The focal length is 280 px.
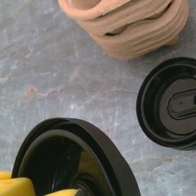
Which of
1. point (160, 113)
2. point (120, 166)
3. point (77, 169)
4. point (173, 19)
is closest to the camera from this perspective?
point (120, 166)

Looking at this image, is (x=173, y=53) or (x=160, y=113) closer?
(x=160, y=113)

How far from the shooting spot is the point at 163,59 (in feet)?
1.124

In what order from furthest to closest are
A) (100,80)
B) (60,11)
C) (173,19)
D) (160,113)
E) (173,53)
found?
(60,11)
(100,80)
(173,53)
(160,113)
(173,19)

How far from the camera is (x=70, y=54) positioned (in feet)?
1.353

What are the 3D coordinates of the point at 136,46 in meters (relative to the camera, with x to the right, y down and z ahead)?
(0.040, -0.053, 0.288)

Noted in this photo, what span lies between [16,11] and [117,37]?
0.878 feet

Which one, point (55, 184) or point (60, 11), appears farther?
point (60, 11)

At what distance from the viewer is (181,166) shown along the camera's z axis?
0.999 feet

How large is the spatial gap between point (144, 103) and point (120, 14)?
95mm

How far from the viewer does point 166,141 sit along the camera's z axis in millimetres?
259

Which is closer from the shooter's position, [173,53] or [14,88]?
[173,53]

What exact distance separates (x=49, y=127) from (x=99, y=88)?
0.769 feet

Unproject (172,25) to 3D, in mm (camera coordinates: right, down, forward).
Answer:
(73, -71, 266)

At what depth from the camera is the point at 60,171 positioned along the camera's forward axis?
6.49 inches

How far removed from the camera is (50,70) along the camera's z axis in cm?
42.3

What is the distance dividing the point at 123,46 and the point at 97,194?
169 mm

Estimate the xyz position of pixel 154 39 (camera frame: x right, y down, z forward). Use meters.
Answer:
(0.057, -0.059, 0.281)

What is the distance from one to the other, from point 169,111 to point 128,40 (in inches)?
3.30

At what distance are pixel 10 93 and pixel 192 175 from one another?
29.4 centimetres

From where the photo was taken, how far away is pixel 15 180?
15.0 centimetres

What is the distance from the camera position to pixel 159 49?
34.8 cm

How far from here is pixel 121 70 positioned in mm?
367
